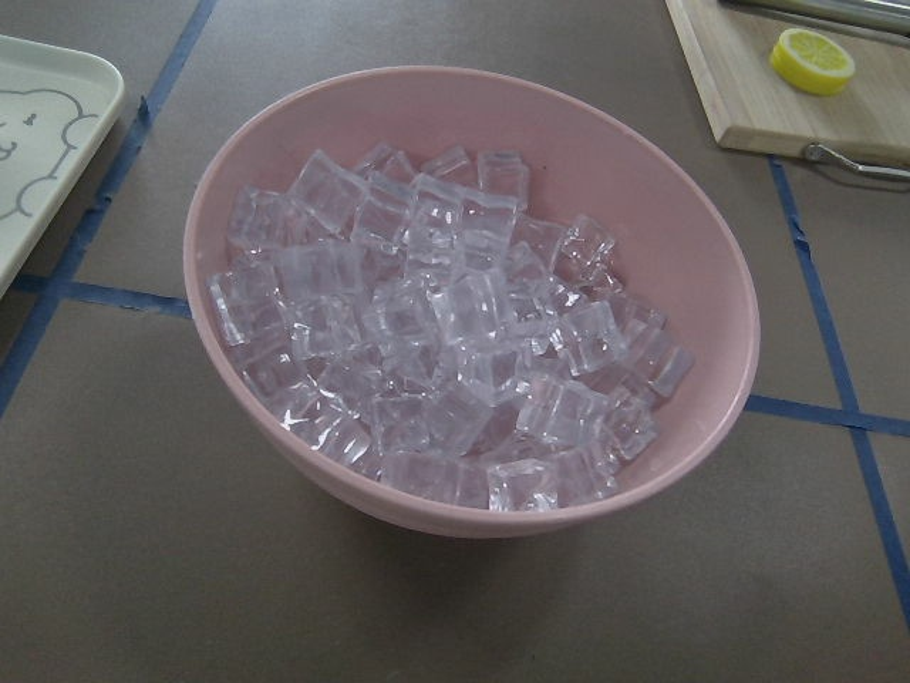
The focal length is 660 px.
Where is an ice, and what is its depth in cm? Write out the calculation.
Location: (522, 484)
Edge pixels: (489, 485), (558, 485)
Span in pixels = 558 - 489 = 69 px
Actual span ≈ 2.3 cm
Distance = focal length · actual span / span in pixels = 660 · 2.3 / 69 = 22.0 cm
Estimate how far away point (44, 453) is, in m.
0.26
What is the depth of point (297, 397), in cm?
21.8
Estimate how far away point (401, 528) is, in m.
0.27
